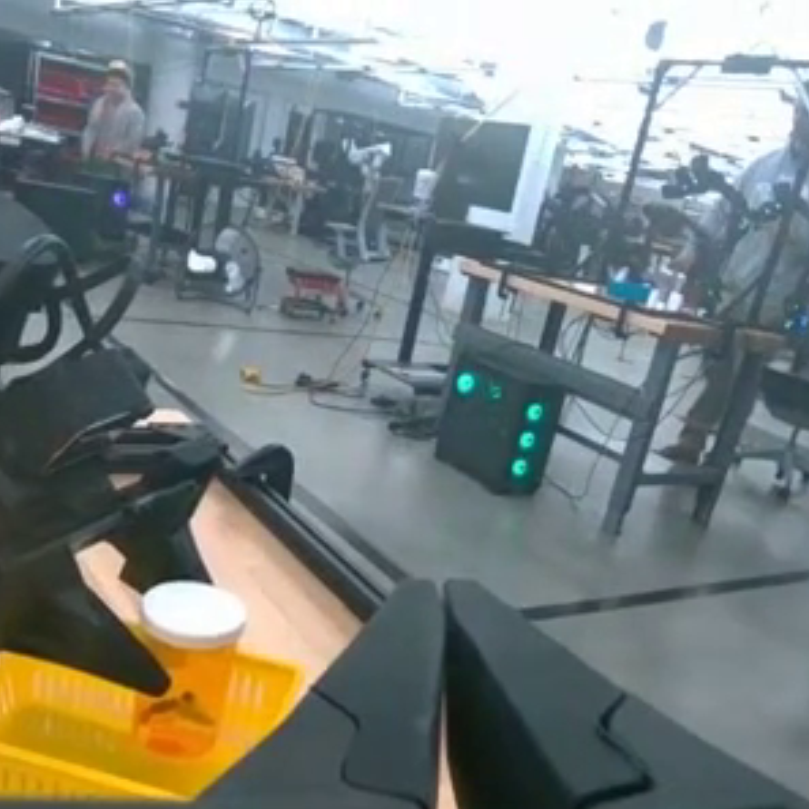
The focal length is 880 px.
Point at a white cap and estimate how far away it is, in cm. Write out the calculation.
Location: (194, 611)
Endpoints: (140, 608), (245, 622)
Apparent span = sqrt((245 - 140)**2 + (622 - 608)**2) = 106 px
Physical span ~ 4.8 cm
Depth = focal length * physical span / apparent span = 880 * 4.8 / 106 = 39.8 cm
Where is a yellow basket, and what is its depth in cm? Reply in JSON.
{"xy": [12, 717], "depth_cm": 43.2}
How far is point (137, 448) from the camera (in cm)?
41.2
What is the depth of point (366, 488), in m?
3.466
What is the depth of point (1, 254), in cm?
36.9
